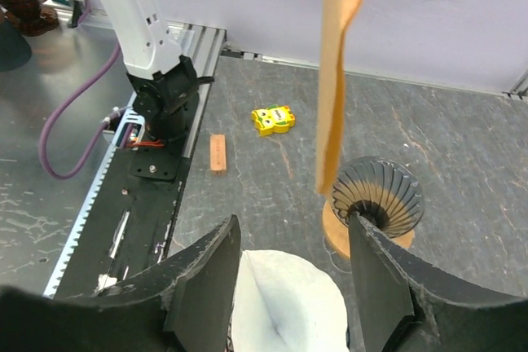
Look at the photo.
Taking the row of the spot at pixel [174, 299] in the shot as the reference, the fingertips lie above it.
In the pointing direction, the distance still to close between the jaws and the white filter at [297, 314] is 0.017 m.
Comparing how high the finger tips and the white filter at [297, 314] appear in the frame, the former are higher.
